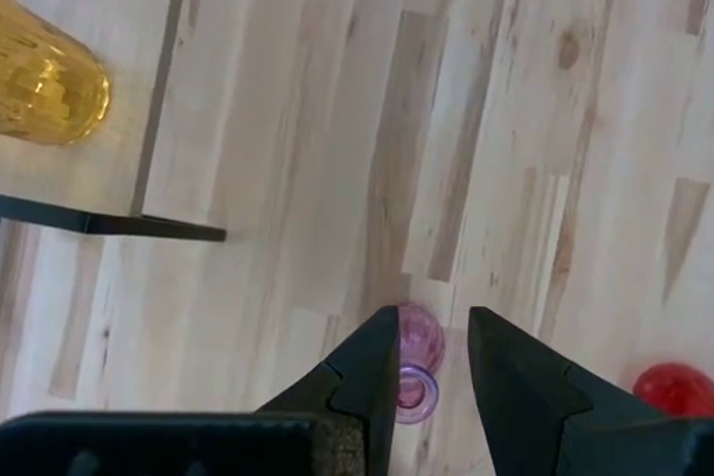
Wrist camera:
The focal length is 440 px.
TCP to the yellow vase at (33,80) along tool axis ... 12 cm
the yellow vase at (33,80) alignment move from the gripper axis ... Left by 18 cm; up by 6 cm
